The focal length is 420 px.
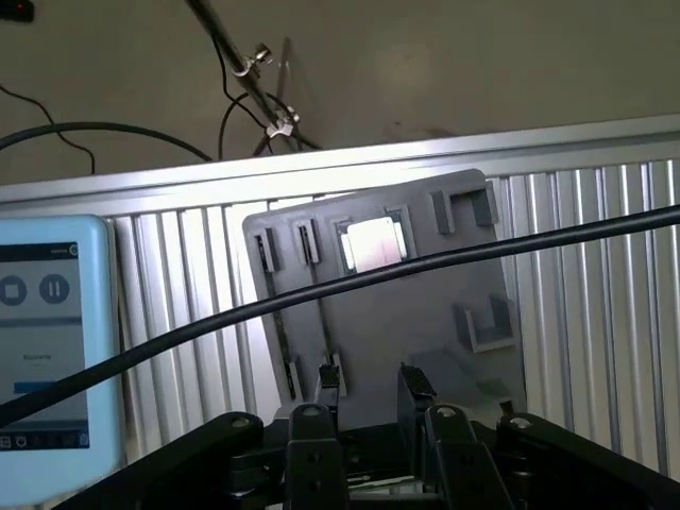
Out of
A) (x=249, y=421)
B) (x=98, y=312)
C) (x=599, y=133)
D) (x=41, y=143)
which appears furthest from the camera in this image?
(x=41, y=143)

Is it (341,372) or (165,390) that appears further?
(165,390)

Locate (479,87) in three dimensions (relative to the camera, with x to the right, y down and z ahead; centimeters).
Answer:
(39.8, -48.9, 117.8)

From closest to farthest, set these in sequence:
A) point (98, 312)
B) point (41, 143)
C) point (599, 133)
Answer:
point (98, 312)
point (599, 133)
point (41, 143)

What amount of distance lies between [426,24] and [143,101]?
0.83 meters

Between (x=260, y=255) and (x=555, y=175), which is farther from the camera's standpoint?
(x=555, y=175)

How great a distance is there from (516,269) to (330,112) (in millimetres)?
939

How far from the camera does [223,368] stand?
0.37 meters

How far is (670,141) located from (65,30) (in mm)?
1426

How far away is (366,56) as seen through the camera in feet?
3.86

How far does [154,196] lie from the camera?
36.1 cm

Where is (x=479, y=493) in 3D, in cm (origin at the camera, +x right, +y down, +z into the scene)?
(2.5, 4.1, 7.3)

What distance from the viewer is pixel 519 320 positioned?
1.198ft

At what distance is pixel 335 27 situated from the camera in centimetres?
117.4

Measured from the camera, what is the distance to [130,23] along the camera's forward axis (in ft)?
3.79

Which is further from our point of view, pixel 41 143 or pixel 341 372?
pixel 41 143

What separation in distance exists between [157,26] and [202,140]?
34.2cm

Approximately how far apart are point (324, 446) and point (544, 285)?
328mm

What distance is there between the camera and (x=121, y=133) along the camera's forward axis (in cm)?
118.0

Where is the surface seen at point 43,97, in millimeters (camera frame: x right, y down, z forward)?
(-835, -458, 1164)

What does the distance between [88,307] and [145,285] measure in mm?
53

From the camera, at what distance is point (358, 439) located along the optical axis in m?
0.32

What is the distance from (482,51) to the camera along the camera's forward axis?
1.18 metres
